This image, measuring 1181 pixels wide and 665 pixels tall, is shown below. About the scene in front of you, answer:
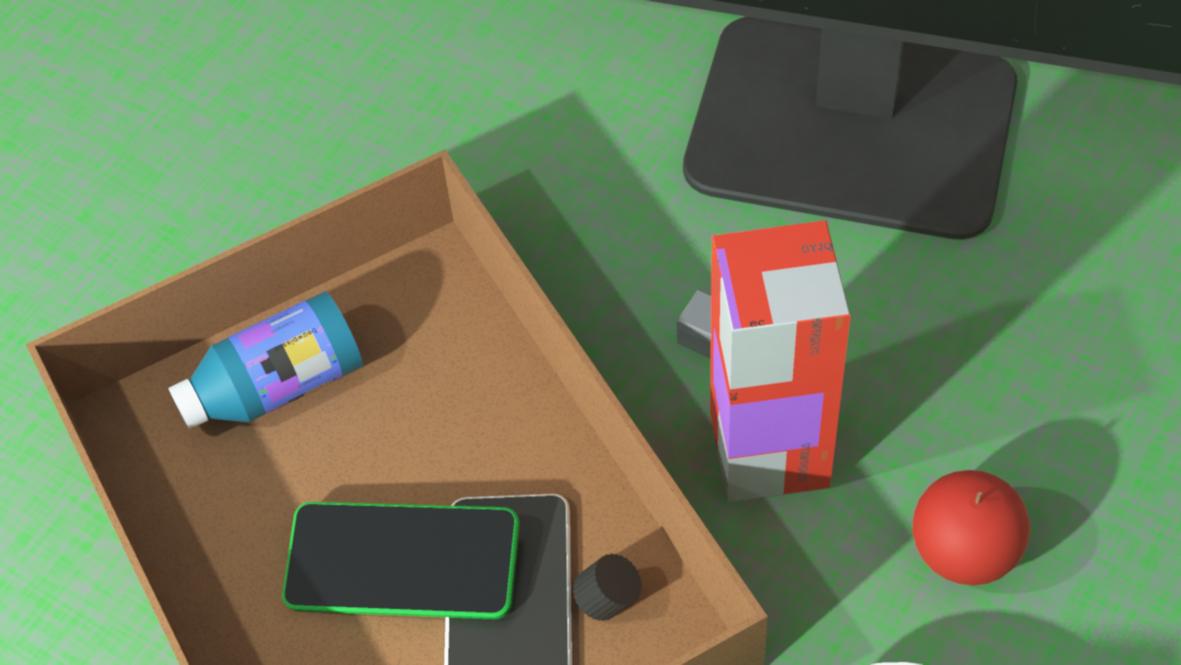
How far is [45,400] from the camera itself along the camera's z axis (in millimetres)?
1241

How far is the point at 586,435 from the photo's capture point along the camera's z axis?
47.34 inches

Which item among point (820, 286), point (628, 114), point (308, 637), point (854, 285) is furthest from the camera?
point (628, 114)

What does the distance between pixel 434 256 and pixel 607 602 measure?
0.308m

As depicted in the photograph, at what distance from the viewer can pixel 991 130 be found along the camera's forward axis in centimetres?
131.8

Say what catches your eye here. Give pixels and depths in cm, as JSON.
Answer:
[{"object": "box", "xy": [776, 358], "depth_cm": 104.0}, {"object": "phone", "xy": [401, 559], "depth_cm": 113.7}]

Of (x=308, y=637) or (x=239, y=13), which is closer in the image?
(x=308, y=637)

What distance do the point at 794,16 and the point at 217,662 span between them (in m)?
0.566

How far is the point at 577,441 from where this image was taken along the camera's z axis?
120.0cm

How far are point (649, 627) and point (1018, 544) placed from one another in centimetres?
22.5

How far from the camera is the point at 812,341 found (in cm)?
103.0

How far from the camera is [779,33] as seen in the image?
1.379 m

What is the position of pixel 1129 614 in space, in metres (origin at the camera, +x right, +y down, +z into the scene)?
(0.325, 0.170, 1.118)

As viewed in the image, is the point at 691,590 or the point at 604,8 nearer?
the point at 691,590

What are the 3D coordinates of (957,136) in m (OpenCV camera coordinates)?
(0.260, -0.139, 1.316)

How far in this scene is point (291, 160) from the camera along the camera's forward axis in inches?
53.00

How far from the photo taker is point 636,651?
1.117 m

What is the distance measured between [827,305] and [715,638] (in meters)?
0.198
